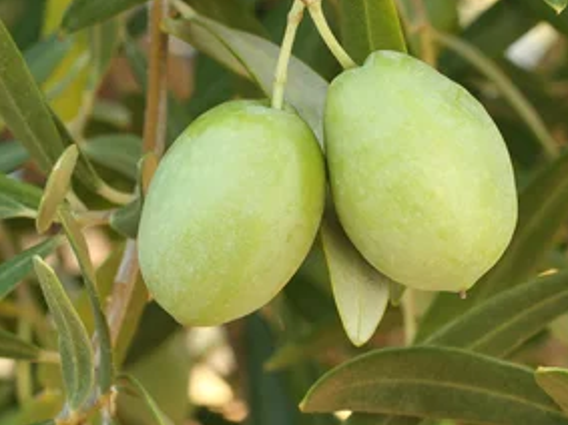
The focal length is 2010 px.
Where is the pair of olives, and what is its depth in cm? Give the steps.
Location: (376, 181)
Edge pixels: (139, 237), (504, 149)
Apparent span = sqrt((504 - 139)^2 + (237 - 149)^2) = 375 px
True span ≈ 3.7 cm
Distance = focal length * true span / apparent span = 2010 * 3.7 / 375 = 19.8 cm
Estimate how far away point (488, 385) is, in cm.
24.0
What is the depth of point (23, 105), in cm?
23.6
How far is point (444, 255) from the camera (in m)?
0.196
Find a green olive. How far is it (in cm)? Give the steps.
Location: (418, 173)
Edge pixels: (366, 61), (470, 285)
Apparent span = sqrt((470 - 366)^2 + (285 - 61)^2) = 247 px
True span ≈ 2.4 cm
Distance = focal length * true span / apparent span = 2010 * 2.4 / 247 = 19.5 cm
